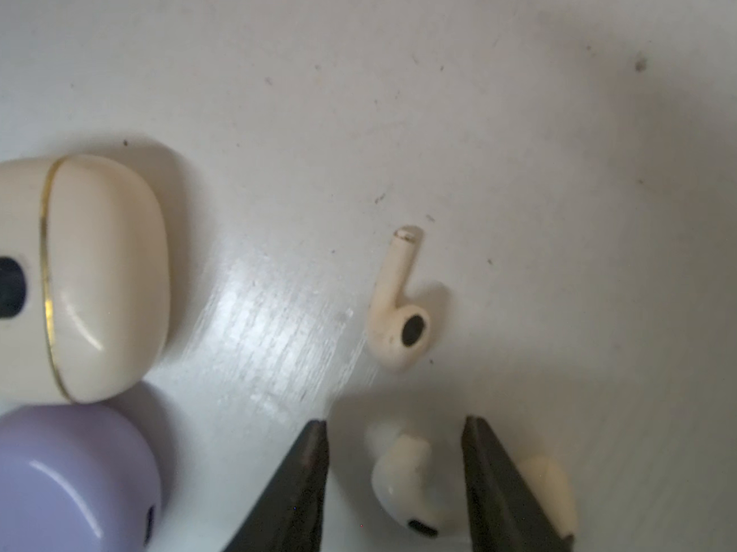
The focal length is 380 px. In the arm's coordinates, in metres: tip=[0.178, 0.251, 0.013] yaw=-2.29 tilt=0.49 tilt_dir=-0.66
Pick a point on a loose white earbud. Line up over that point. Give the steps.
Loose white earbud: at (406, 483)
Going straight down, the gripper lands at: (392, 430)
Error right in the picture ~ 0.003 m
Error up in the picture ~ -0.012 m
Picture right, in the arm's axes = (cos(yaw), sin(yaw)) = (cos(-2.29), sin(-2.29)) = (-0.659, -0.752)
Picture up, in the arm's axes = (-sin(yaw), cos(yaw)) = (0.752, -0.659)
Move = error right * picture right + error up * picture up = 0.003 * (-0.659, -0.752) + (-0.012) * (0.752, -0.659) = (-0.011, 0.006) m
Target = tip + move = (0.178, 0.251) + (-0.011, 0.006) = (0.167, 0.257) m
Length of the move = sqrt((-0.011)**2 + 0.006**2) = 0.013 m
Lined up before moving (within 0.02 m)? 0.013 < 0.02, so yes
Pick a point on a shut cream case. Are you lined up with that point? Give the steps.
Shut cream case: at (56, 277)
Going straight down, the gripper lands at: (392, 430)
Error right in the picture ~ -0.070 m
Error up in the picture ~ 0.040 m
Picture right, in the arm's axes = (cos(yaw), sin(yaw)) = (cos(-2.29), sin(-2.29)) = (-0.659, -0.752)
Picture up, in the arm's axes = (-sin(yaw), cos(yaw)) = (0.752, -0.659)
Move = error right * picture right + error up * picture up = -0.070 * (-0.659, -0.752) + 0.040 * (0.752, -0.659) = (0.076, 0.026) m
Target = tip + move = (0.178, 0.251) + (0.076, 0.026) = (0.254, 0.277) m
Length of the move = sqrt(0.076**2 + 0.026**2) = 0.080 m
Lined up (within 0.02 m)? 0.080 >= 0.02, so no
